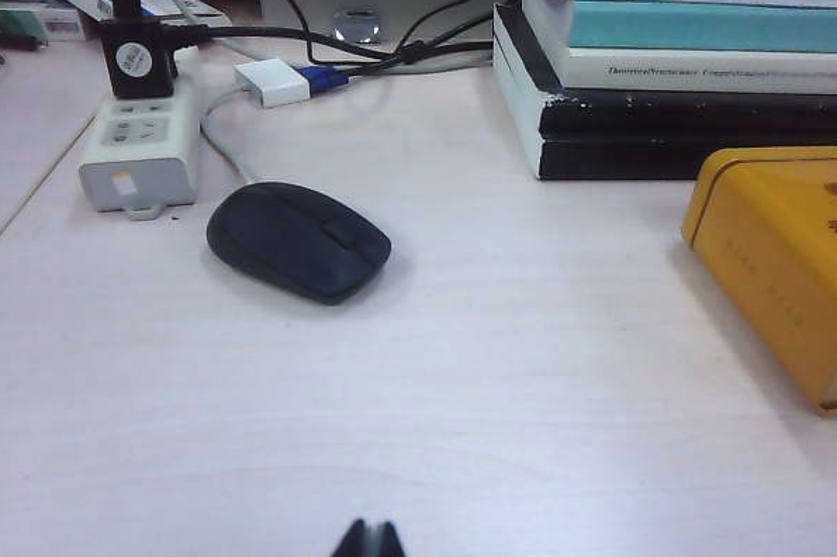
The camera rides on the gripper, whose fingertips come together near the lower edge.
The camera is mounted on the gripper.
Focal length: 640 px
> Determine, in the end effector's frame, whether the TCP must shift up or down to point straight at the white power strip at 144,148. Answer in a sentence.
For pointing at the white power strip at 144,148, the required vertical shift in the gripper's frame is down.
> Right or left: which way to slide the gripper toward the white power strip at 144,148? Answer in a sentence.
The side of the gripper that the white power strip at 144,148 is on is the left.
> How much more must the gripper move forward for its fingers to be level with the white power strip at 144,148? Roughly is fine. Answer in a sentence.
The axial distance from the jaws to the white power strip at 144,148 is 29 centimetres.
